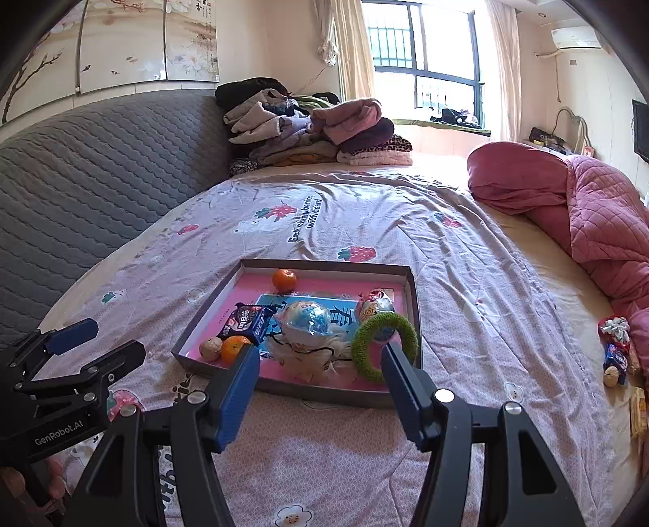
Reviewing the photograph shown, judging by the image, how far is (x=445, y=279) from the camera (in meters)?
0.393

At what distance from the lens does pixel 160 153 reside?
77.1 cm

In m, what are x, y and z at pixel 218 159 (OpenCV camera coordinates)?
(-0.556, -0.665, 1.130)

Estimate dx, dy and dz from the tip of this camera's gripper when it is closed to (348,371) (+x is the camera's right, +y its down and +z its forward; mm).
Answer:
(27, 55, 118)

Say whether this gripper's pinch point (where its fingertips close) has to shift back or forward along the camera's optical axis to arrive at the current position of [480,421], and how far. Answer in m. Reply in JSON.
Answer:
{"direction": "back", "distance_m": 0.067}

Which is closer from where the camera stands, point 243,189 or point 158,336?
point 158,336

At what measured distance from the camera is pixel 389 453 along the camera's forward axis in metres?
0.189

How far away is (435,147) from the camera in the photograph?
2.224 m

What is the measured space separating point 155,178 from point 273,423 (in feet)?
3.262

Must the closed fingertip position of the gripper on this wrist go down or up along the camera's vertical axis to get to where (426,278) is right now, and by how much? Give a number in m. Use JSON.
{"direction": "up", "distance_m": 0.045}

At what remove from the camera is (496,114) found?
174.7 cm

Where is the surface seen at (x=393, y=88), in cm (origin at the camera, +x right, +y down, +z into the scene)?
(88.6, -243.9, 229.9)

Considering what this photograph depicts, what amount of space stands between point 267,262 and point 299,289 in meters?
0.082

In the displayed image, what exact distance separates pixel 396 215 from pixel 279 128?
89.2 centimetres

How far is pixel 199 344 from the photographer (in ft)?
1.040

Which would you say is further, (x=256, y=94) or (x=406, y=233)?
(x=256, y=94)

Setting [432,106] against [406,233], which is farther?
[432,106]

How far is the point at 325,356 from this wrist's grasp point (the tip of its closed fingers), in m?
0.118

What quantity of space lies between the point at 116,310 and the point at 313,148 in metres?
1.144

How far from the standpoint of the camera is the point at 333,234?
0.538m

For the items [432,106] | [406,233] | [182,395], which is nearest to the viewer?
[182,395]

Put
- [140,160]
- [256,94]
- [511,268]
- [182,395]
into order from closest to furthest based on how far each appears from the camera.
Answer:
[182,395] → [511,268] → [140,160] → [256,94]

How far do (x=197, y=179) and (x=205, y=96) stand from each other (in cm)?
57.4

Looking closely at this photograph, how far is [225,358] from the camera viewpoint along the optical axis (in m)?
0.272

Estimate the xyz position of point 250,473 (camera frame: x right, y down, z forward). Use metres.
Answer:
(-0.068, 0.180, 0.178)

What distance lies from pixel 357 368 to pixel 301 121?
1.389m

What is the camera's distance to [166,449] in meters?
0.189
